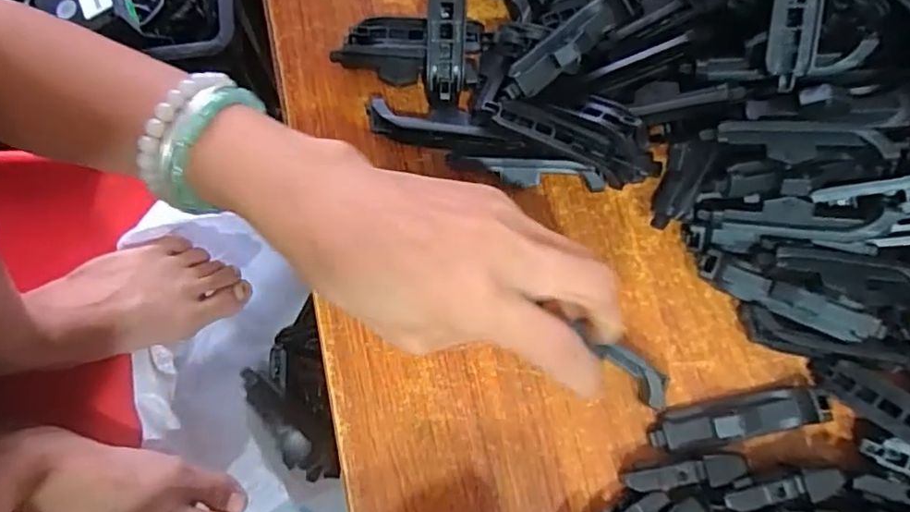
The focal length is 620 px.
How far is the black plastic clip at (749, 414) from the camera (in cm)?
27.0
